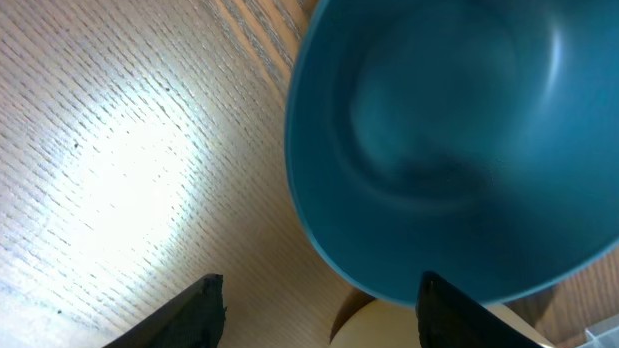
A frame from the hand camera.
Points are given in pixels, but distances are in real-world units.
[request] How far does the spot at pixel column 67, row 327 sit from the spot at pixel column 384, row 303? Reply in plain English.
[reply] Close to 0.203 meters.
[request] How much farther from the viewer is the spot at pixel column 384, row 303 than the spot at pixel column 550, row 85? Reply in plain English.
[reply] Around 0.043 meters, I think.
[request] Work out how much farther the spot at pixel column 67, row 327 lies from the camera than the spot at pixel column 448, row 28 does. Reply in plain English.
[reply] 0.048 meters.
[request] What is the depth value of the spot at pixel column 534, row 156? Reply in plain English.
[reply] The spot at pixel column 534, row 156 sits about 0.180 meters away.
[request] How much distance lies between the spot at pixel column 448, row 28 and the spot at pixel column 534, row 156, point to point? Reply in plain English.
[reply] They're about 0.088 meters apart.
